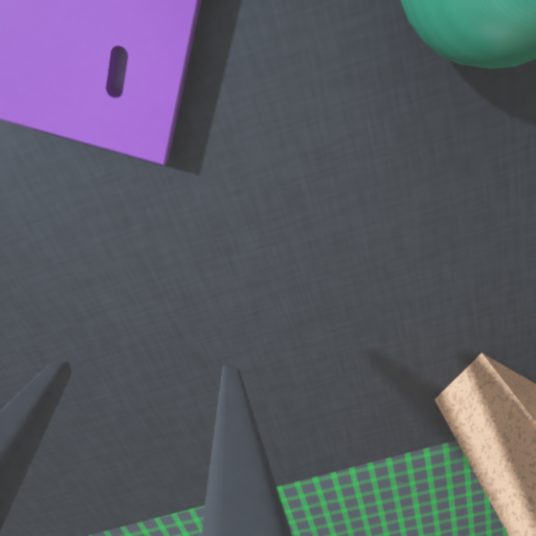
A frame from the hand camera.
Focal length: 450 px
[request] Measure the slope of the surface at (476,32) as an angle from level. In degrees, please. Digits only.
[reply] 57
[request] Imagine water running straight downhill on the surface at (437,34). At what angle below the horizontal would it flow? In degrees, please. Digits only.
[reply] 77
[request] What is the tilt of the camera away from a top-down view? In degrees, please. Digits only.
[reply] 27
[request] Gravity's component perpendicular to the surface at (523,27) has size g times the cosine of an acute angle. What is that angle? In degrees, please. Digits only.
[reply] 42
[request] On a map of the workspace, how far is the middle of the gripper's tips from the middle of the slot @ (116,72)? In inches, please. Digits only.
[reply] 2
